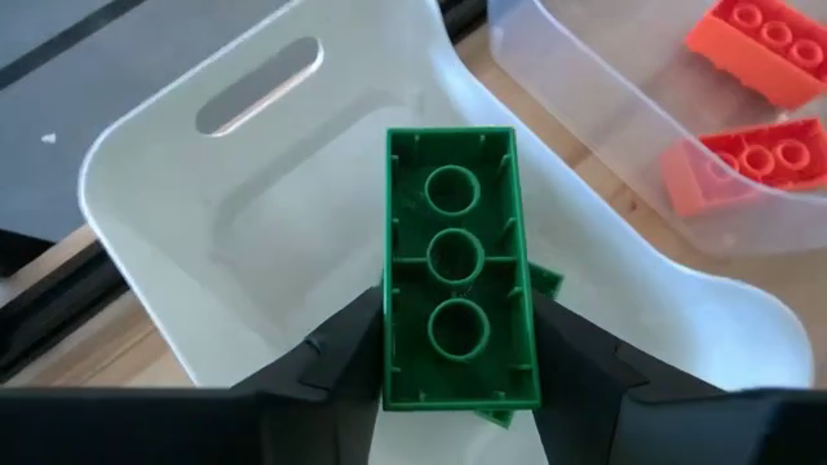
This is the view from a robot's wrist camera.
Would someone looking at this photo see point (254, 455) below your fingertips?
yes

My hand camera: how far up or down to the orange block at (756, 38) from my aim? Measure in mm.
up 78 millimeters

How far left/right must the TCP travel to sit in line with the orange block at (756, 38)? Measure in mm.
right 158 millimeters

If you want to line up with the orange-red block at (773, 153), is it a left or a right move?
right

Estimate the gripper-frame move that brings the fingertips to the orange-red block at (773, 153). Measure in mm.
right 151 millimeters, up 27 millimeters, forward 93 millimeters

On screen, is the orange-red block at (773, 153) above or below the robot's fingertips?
above

